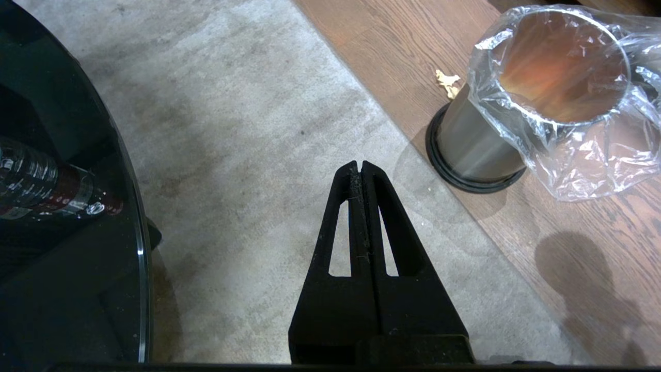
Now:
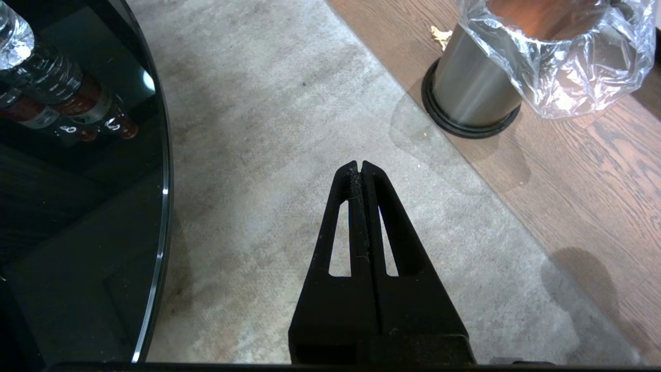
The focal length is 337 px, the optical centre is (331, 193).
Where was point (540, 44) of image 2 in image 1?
[556, 125]
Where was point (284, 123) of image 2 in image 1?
[281, 175]
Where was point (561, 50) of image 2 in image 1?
[579, 132]
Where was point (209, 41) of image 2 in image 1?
[203, 83]
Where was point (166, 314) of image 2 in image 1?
out of view
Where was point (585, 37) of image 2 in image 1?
[605, 118]
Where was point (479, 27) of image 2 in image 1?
[490, 105]
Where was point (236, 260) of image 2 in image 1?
[230, 325]
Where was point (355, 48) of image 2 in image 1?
[356, 93]
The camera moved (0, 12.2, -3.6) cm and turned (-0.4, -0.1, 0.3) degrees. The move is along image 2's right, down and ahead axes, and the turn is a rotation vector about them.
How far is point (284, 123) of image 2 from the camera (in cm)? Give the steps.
In image 1: (281, 175)
Lens distortion: small
With the camera's turn undone = (281, 175) rotated by (0.4, 0.1, -0.3) degrees = (281, 173)
Disparity in y = 173 - 123 = 50 px
Pixels from centre = 173 - 193 = -20 px
Depth = (focal length * move down - pixels from centre * move ahead) / disparity = (337 * 12.2 - (-20) * (-3.6)) / 50 = (4111.4 - 72) / 50 = 4039.4 / 50 = 80.8 cm
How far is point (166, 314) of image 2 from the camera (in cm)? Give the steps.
In image 1: out of view, so can't triangulate
Estimated depth ≈ 69.3 cm
